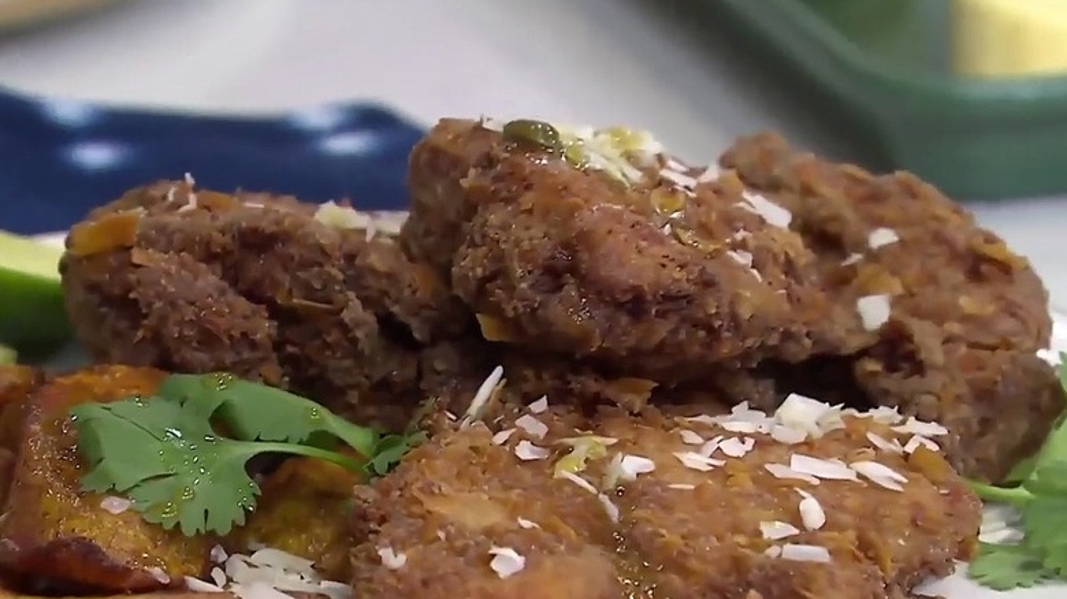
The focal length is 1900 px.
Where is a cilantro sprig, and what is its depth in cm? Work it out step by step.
Pixel: (214, 447)
Endpoints: (80, 453), (416, 436)
Size in the image = √((416 − 80)² + (453 − 436)²) = 336 px
Physical size ≈ 6.4 cm
Depth = focal length × physical size ÷ size in the image = 1900 × 6.4 ÷ 336 = 36.2 cm
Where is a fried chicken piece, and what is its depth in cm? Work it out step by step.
Pixel: (610, 255)
Endpoints: (413, 197), (857, 324)
Size in the image = √((857 − 413)² + (324 − 197)²) = 462 px
Physical size ≈ 8.9 cm
Depth = focal length × physical size ÷ size in the image = 1900 × 8.9 ÷ 462 = 36.6 cm
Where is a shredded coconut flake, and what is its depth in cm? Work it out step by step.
Pixel: (821, 468)
Endpoints: (789, 461), (855, 475)
Size in the image = √((855 − 789)² + (475 − 461)²) = 67 px
Physical size ≈ 1.2 cm
Depth = focal length × physical size ÷ size in the image = 1900 × 1.2 ÷ 67 = 34.0 cm
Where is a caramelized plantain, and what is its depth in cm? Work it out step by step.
Pixel: (303, 516)
Endpoints: (225, 547), (360, 480)
Size in the image = √((360 − 225)² + (547 − 480)²) = 151 px
Physical size ≈ 2.9 cm
Depth = focal length × physical size ÷ size in the image = 1900 × 2.9 ÷ 151 = 36.5 cm
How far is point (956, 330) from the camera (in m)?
0.388
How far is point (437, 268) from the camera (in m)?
0.388
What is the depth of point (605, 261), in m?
0.353
